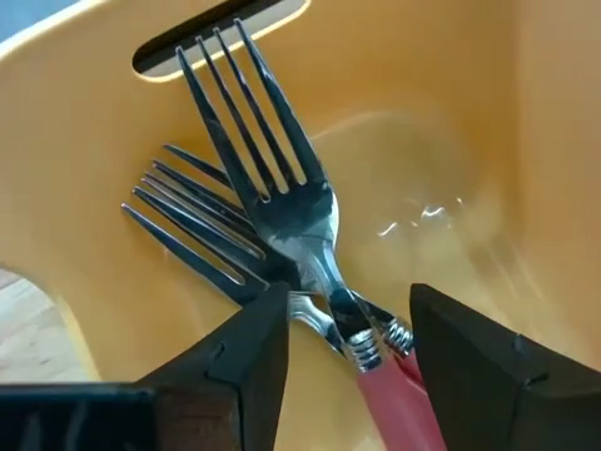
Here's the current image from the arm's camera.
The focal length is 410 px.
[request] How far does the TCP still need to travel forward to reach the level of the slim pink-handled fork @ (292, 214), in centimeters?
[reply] 1 cm
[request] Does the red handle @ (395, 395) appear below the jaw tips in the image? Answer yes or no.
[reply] yes
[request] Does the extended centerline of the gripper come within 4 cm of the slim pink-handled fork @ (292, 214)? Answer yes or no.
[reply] yes
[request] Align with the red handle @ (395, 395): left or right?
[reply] right
